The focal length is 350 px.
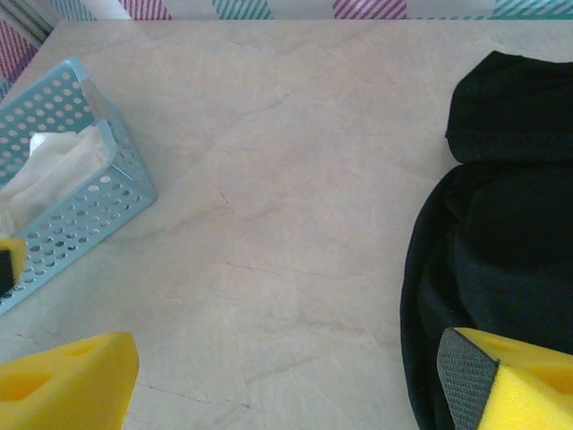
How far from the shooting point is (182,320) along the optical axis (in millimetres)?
330

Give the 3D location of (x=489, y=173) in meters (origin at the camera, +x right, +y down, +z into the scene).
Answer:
(0.156, -0.032, 0.263)

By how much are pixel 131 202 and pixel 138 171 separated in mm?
36

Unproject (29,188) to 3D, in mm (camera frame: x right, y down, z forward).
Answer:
(-272, -30, 375)

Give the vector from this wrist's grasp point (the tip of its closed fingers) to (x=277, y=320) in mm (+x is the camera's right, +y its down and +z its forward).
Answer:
(-6, 54, 209)

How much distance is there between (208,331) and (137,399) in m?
0.09

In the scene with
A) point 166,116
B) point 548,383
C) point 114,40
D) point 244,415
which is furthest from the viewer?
point 114,40

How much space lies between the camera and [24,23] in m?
0.66

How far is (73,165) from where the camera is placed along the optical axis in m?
0.39

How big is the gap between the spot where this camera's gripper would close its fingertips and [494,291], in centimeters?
15.8

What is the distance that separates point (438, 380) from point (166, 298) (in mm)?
247

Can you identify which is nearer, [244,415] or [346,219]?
[244,415]

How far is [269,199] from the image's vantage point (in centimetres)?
35.2

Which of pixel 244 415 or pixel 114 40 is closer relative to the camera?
pixel 244 415

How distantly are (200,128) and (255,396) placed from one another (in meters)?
0.30

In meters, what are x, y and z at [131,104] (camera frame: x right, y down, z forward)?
(-0.210, -0.155, 0.485)

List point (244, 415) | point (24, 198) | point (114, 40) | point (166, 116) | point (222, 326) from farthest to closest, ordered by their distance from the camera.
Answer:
point (114, 40), point (166, 116), point (24, 198), point (222, 326), point (244, 415)

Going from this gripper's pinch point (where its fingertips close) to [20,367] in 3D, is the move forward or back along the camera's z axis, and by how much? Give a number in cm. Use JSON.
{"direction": "back", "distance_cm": 2.2}

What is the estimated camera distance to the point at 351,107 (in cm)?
36.5

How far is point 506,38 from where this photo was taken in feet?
1.11

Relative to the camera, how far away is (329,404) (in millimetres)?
264

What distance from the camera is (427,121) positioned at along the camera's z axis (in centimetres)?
33.1

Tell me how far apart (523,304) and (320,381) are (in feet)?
0.51

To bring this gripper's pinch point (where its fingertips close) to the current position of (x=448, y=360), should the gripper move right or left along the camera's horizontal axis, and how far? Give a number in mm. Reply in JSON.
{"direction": "right", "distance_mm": 40}

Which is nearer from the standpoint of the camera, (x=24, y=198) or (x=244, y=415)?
(x=244, y=415)

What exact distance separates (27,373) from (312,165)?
305mm

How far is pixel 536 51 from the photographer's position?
322 millimetres
